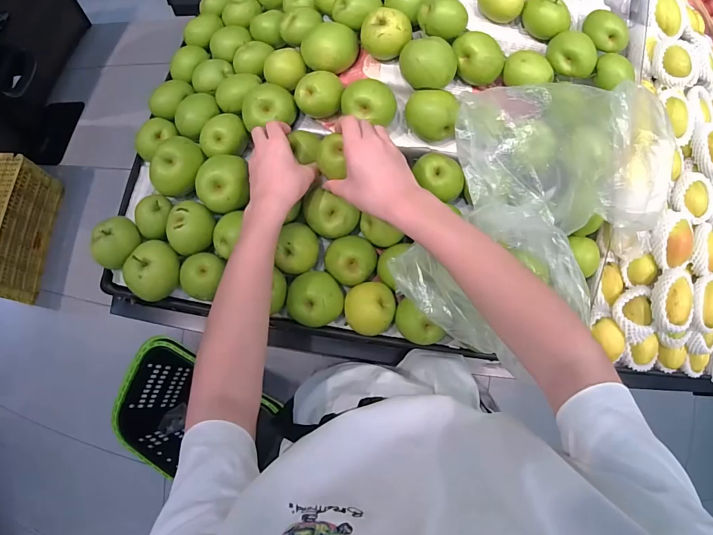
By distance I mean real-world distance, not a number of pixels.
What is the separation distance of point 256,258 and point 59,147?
1856 millimetres

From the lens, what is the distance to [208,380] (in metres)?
0.405

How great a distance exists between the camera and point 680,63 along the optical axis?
469 millimetres

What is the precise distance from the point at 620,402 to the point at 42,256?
2.003 metres

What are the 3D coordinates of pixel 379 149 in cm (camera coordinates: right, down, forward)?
(2.5, -13.3, 46.5)

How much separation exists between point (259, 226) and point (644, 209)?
45.4 centimetres

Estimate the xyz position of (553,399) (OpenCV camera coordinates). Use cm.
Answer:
(18.8, 12.4, 35.9)

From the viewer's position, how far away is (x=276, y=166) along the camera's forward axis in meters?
0.512

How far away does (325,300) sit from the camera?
57.2 centimetres

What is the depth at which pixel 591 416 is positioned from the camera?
0.985 feet

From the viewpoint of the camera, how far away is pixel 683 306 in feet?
1.664

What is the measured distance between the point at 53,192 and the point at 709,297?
2.215 m

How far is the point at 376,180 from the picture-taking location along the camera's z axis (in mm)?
462

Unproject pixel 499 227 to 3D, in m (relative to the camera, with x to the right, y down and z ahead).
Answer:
(0.173, -0.050, 0.494)

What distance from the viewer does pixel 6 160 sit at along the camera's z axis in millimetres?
1281

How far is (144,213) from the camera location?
58.2 cm

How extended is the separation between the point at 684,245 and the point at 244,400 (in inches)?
26.20

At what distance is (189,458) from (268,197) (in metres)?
0.308
